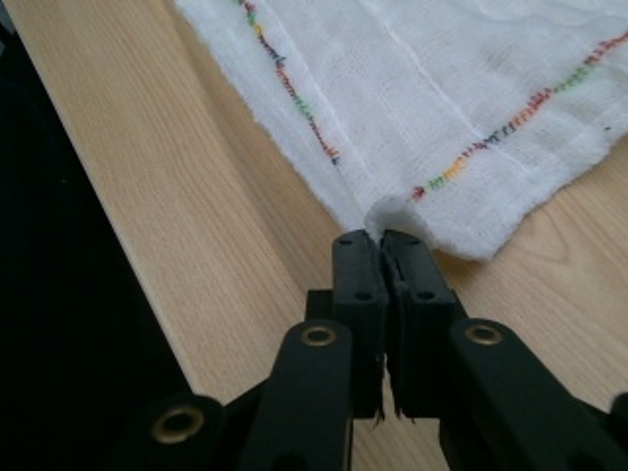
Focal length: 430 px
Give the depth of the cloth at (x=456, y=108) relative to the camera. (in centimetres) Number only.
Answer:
16.4
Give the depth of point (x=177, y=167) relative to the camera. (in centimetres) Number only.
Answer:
16.5
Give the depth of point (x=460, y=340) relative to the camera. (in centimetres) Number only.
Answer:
6.7
